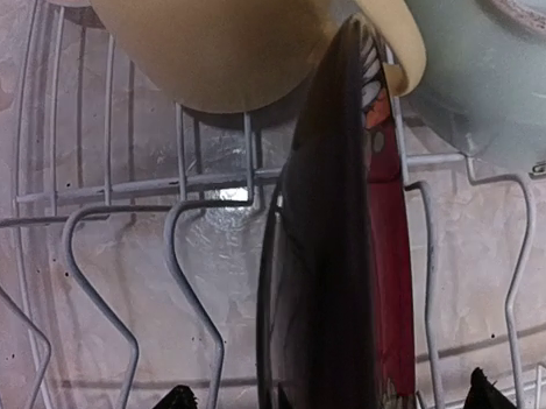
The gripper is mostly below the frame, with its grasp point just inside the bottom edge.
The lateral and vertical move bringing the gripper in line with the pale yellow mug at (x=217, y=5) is 1.1 inches to the left and 3.5 inches up.
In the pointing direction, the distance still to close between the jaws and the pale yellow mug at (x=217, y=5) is 1.5 inches.
